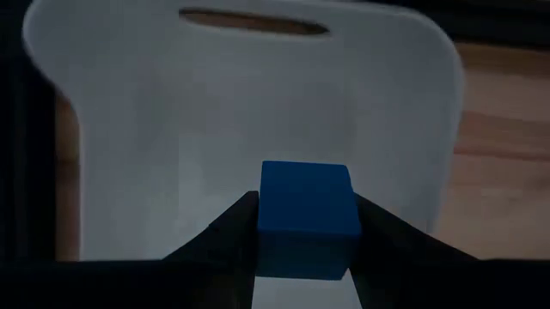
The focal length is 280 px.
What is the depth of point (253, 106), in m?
0.168
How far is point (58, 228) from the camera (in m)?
0.169
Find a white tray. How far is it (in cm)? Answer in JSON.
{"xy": [387, 103], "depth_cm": 17.1}
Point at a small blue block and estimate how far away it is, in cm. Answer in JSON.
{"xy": [308, 220], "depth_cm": 7.8}
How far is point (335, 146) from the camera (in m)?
0.173
